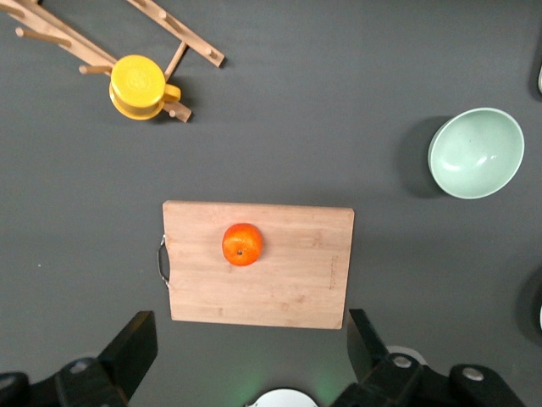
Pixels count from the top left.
Query: gap between jaw tips and the orange at pixel (241,243)? [cm] Round it. Tell me briefly.
Result: 36 centimetres away.
